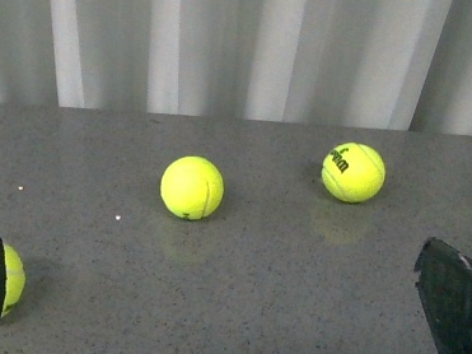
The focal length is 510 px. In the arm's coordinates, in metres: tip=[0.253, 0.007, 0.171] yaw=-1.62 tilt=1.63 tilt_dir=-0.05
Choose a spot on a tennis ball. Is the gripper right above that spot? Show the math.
Tennis ball: pixel (191, 180)
Going straight down, the gripper lands: below the image
Error right in the image ≈ 0.029 m
Error up in the image ≈ 0.374 m
Image right, in the arm's axes = (cos(yaw), sin(yaw)) = (cos(-1.62), sin(-1.62)) = (-0.049, -0.999)
Image up, in the arm's axes = (-sin(yaw), cos(yaw)) = (0.999, -0.049)
Move = error right · image right + error up · image up = 0.029 · (-0.049, -0.999) + 0.374 · (0.999, -0.049) = (0.372, -0.047) m
Goal = tip + move = (0.253, 0.007) + (0.372, -0.047) = (0.625, -0.040) m
Length of the move = √(0.372² + (-0.047)²) = 0.375 m
Lined up (within 0.02 m)? 0.375 ≥ 0.02, so no
